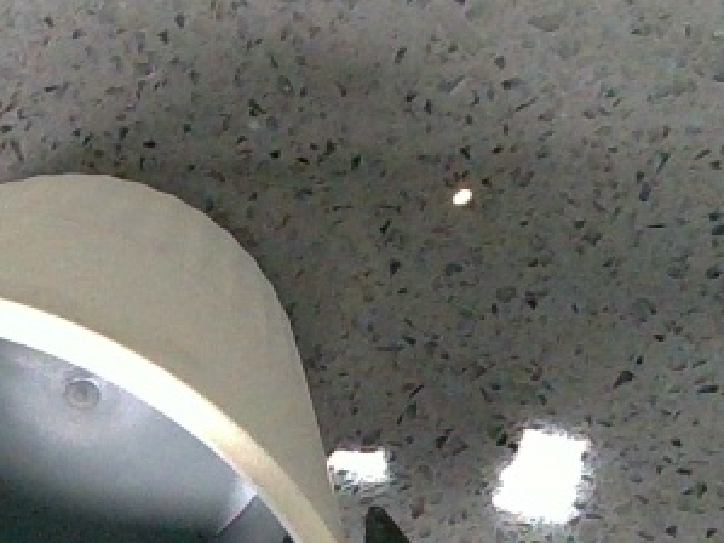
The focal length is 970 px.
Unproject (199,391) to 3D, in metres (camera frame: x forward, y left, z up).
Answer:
(0.069, 0.012, -0.009)

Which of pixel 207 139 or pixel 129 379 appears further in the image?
pixel 207 139

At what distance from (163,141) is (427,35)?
0.048 m

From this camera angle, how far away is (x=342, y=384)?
17.0 centimetres

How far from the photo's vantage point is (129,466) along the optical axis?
6.57 inches

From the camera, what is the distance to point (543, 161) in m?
0.165

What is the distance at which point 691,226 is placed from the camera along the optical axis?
0.544 feet

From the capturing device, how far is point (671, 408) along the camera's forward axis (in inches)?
6.68

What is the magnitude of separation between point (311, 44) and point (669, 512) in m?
0.101

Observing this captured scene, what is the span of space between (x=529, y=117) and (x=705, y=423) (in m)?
0.059

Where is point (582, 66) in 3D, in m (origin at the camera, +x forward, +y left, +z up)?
(0.163, -0.035, 0.033)

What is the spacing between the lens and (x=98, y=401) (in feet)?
0.541

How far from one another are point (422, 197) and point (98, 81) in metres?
0.059

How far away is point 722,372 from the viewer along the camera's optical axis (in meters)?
0.169

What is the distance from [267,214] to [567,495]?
7.1 cm

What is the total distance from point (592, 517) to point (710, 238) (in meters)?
0.051

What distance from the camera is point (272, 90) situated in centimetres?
16.4

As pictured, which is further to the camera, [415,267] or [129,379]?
[415,267]

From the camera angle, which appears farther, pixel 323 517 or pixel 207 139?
pixel 207 139

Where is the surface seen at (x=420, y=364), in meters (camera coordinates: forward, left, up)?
(0.170, -0.010, -0.016)

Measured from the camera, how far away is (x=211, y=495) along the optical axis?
16.7 cm
